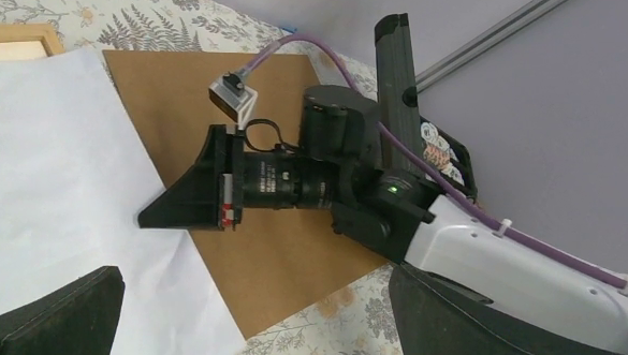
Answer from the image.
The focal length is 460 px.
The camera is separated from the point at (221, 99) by 461 millimetres.
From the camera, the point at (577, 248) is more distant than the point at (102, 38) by 303 millimetres.
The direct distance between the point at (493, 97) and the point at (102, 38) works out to 747 millimetres.
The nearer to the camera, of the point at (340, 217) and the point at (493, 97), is the point at (340, 217).
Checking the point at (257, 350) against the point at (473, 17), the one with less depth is the point at (257, 350).
